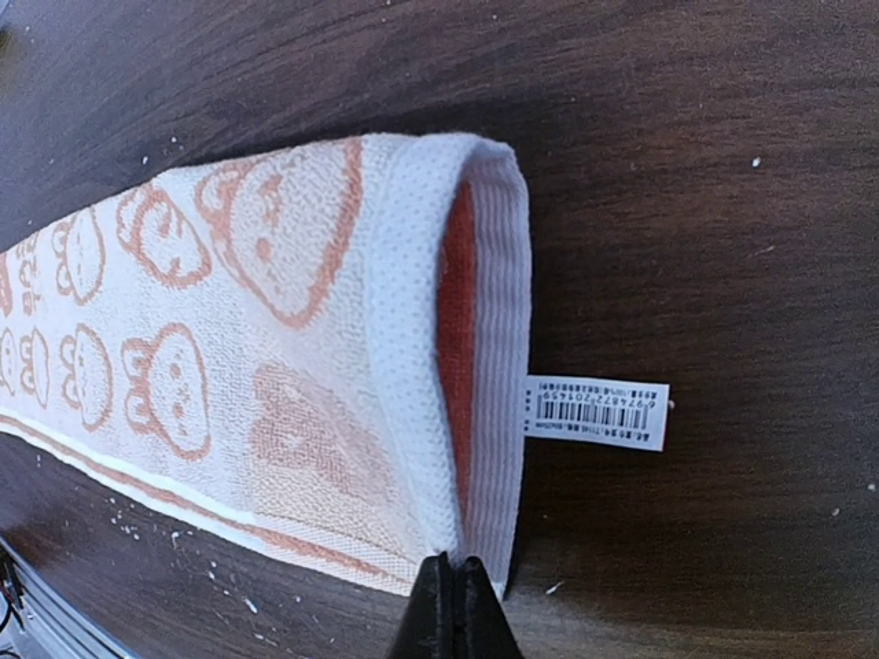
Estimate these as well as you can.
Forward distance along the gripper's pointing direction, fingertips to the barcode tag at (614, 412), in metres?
That'd be 0.023 metres.

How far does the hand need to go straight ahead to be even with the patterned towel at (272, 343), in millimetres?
47 millimetres from the fingertips.

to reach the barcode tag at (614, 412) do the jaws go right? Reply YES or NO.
YES

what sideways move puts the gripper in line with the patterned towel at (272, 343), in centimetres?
4.9 centimetres left.

